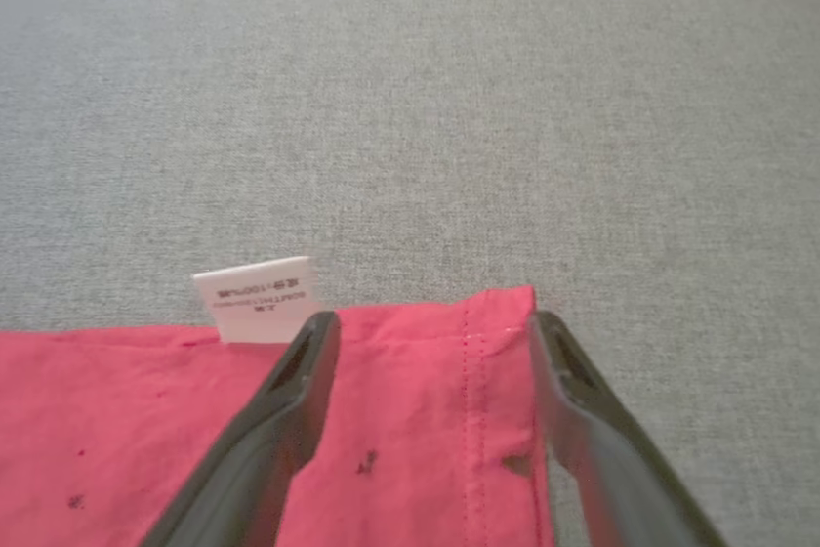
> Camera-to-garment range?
The garment lies at roughly 12.6 centimetres from the camera.
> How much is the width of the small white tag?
The breadth of the small white tag is about 2.9 centimetres.
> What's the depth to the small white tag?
The z-distance from the camera to the small white tag is 12.5 centimetres.
